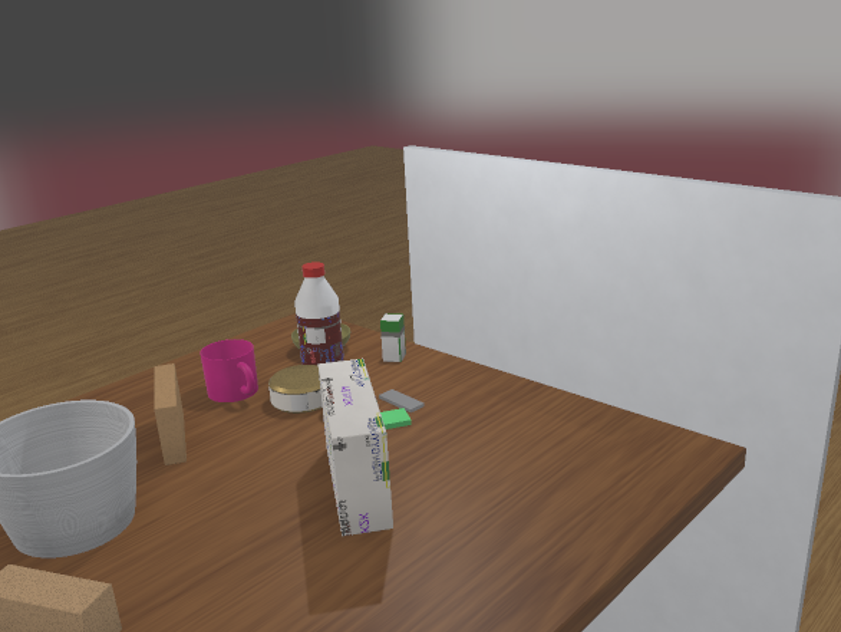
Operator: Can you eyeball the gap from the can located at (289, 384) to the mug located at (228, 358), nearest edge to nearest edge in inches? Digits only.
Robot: 0.7
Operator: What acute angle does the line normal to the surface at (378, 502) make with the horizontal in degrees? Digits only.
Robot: 0
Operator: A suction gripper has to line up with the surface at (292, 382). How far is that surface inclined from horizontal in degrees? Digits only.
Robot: 1
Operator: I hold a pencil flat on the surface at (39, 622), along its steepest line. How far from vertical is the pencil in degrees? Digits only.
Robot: 0
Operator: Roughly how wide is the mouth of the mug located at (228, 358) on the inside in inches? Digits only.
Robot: 2.7
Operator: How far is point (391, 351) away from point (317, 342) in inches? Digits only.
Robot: 4.9
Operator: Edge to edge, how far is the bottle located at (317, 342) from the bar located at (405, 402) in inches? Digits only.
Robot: 3.4
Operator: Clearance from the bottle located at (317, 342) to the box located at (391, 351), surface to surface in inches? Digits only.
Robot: 2.4
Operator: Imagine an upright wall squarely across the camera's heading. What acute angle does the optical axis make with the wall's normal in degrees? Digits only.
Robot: 21
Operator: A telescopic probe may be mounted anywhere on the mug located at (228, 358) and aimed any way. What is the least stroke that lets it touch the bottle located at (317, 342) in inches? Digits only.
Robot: 2.5
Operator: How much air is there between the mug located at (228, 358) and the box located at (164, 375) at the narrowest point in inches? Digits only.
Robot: 1.9
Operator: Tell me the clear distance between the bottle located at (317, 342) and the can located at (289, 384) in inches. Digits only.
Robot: 0.3
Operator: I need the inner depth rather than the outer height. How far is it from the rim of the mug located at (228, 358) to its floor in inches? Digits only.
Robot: 2.3
